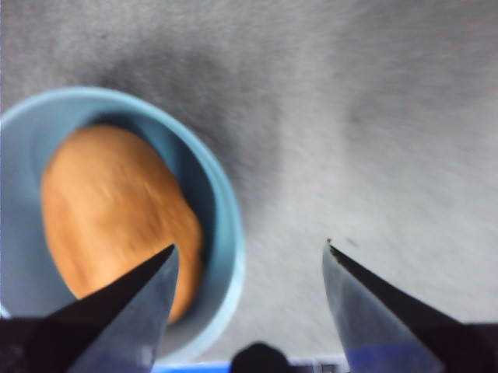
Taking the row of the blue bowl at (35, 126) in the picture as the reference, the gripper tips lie below it.
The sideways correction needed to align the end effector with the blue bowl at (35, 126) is 9.3 centimeters left.
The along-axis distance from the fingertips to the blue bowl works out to 3.4 centimeters.
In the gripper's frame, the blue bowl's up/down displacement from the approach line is 4.2 centimeters up.
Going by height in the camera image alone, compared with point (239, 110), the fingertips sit lower.
